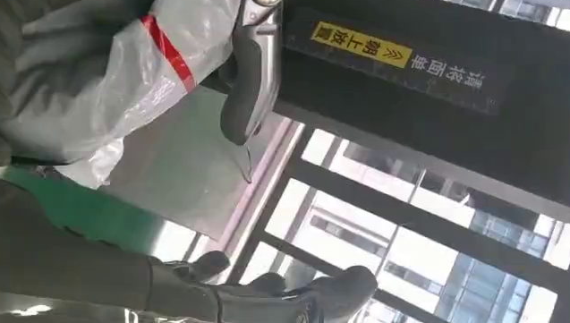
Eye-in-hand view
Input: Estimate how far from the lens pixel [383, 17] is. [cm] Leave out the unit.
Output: 33.0
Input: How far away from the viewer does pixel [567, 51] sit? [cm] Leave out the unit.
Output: 29.2
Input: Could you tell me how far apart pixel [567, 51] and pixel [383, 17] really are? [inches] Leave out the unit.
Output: 5.4
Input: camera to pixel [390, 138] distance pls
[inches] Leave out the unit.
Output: 11.7
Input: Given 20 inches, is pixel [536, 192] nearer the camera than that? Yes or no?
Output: Yes.
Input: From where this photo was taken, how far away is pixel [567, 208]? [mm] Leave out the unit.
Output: 264
